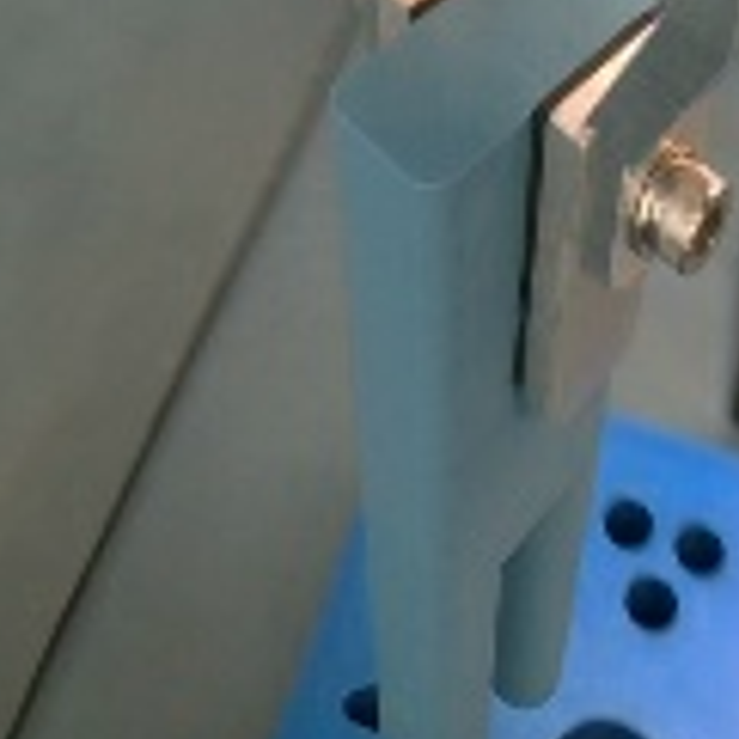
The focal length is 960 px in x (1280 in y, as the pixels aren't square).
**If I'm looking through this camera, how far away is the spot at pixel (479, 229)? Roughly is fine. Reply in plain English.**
It's roughly 12 cm from the lens.

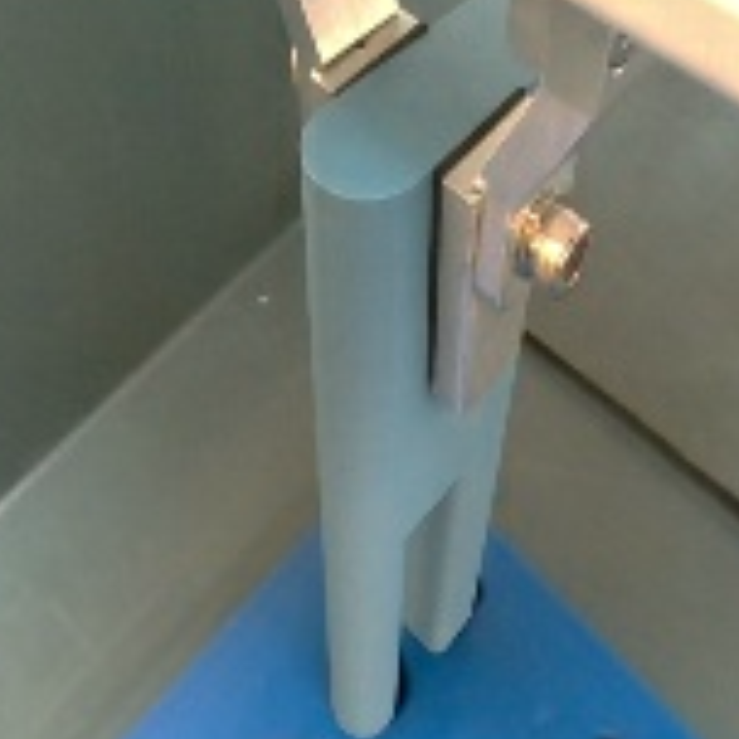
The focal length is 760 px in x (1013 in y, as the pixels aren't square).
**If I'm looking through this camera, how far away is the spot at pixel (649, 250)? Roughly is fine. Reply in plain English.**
It's roughly 34 cm from the lens.

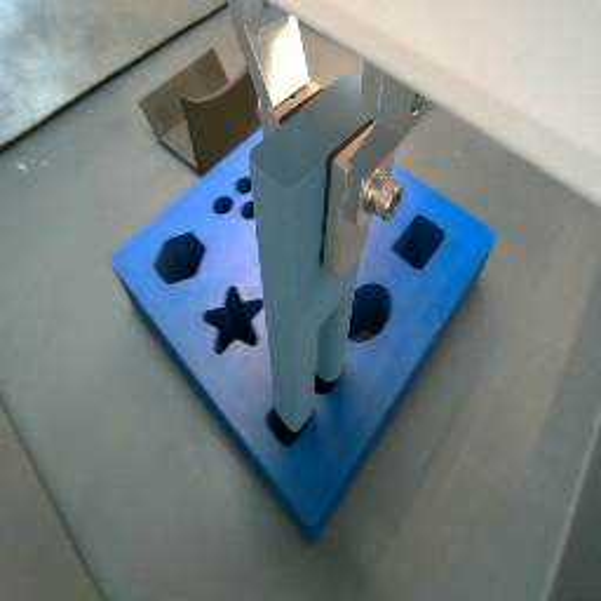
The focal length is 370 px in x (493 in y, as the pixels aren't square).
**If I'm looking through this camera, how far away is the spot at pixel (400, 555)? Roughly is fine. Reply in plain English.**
It's roughly 24 cm from the lens.

